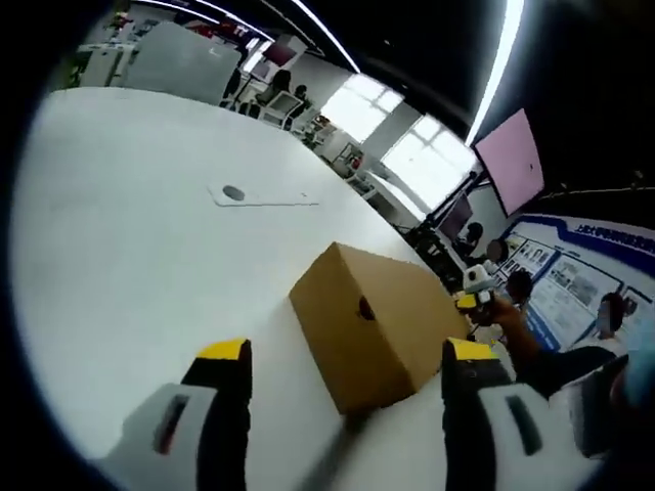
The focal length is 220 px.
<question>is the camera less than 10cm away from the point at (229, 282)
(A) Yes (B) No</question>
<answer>B</answer>
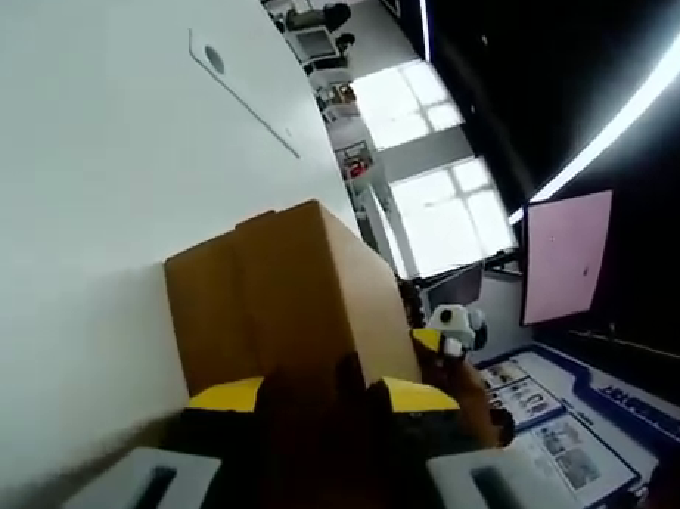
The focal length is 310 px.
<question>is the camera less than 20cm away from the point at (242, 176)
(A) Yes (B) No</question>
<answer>B</answer>
